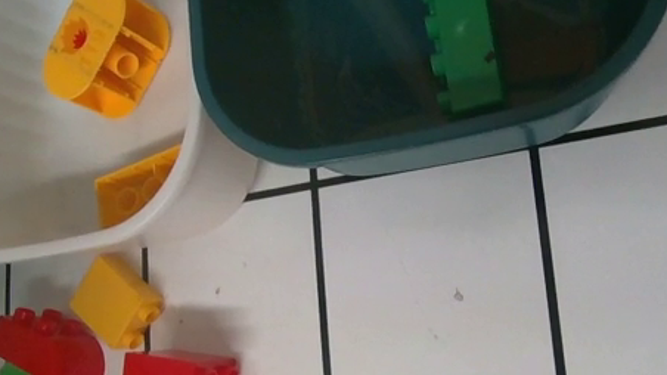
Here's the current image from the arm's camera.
Input: Tell me the move, in the camera's own directions (left/right, up/down, forward/back), that brings the white container near column 8, row 157 to where the yellow brick near column 112, row 300 is.
A. 0.067 metres to the left, 0.075 metres up, 0.022 metres back B. 0.067 metres to the left, 0.075 metres down, 0.022 metres back C. 0.067 metres to the right, 0.075 metres up, 0.022 metres back D. 0.067 metres to the right, 0.075 metres down, 0.022 metres back
Output: D
Input: Compared with 0.08 metres, is the yellow brick near column 112, row 300 wider?
A. Yes B. No
Output: B
